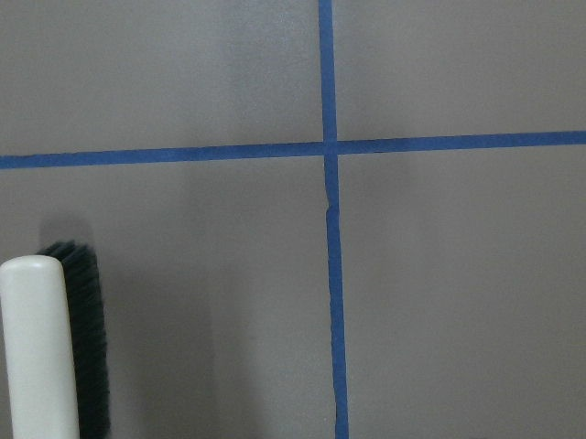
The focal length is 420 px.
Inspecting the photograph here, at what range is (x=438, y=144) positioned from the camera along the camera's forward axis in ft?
1.021

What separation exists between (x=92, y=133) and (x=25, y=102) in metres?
0.054

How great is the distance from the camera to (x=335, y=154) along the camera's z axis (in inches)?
12.24

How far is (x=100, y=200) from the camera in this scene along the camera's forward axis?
1.016 feet

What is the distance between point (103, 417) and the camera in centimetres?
31.2

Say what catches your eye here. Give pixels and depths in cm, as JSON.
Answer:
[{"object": "beige black-bristled hand brush", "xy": [41, 347], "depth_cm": 26.0}]

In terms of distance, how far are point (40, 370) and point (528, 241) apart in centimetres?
34.3

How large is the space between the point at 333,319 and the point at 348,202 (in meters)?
0.087

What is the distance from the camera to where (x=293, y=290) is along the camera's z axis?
312 mm

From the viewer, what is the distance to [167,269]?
0.311 meters

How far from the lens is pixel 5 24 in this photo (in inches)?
12.08

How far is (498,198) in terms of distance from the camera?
0.313 meters

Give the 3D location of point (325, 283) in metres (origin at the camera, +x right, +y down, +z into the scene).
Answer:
(0.023, 0.049, 0.312)

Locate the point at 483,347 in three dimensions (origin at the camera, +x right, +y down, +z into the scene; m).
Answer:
(0.141, 0.097, 0.315)

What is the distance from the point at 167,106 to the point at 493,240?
0.259 m
